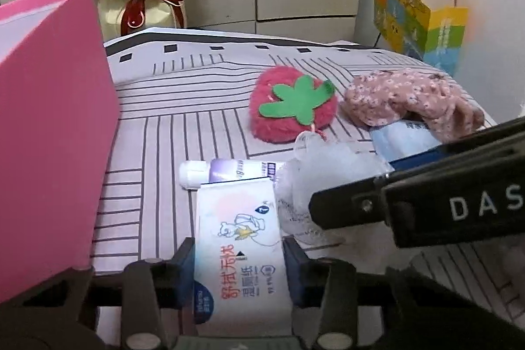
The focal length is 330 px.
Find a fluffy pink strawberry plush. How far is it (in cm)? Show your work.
Location: (308, 101)
Opposite edges: (252, 94), (329, 123)
Size in pixels = sqrt((329 - 252)**2 + (123 - 94)**2) = 82 px
Real size ~ 5.8 cm
Distance = focal length * real size / size in pixels = 330 * 5.8 / 82 = 23.3 cm
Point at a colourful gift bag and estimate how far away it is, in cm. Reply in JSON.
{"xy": [422, 22], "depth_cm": 51.4}
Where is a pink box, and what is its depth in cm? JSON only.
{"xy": [1, 113], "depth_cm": 9.0}
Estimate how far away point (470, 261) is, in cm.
15.5
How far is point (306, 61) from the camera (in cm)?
34.5
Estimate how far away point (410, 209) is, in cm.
8.2
